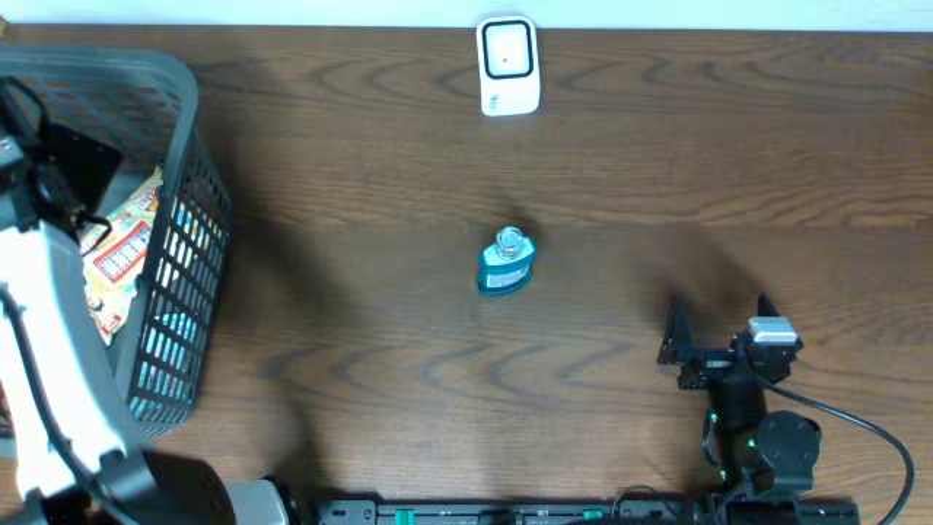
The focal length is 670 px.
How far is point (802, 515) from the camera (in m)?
0.643
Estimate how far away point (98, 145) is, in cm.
65.4
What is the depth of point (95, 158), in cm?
65.4
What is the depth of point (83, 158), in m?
0.633
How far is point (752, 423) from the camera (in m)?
0.617
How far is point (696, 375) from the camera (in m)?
0.700
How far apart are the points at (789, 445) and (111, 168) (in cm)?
69.4
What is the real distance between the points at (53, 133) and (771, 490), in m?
0.753
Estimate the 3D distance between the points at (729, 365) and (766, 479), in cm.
12.7
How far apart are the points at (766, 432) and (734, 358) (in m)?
0.111
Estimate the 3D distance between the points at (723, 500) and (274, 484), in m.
0.457
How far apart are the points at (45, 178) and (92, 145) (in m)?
0.184
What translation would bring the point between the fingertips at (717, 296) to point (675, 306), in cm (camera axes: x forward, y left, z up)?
-1.7, 5.4, -1.1
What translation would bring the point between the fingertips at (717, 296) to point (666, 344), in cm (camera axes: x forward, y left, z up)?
-1.0, 6.1, -5.4
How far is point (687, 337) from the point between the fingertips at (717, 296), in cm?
8.8
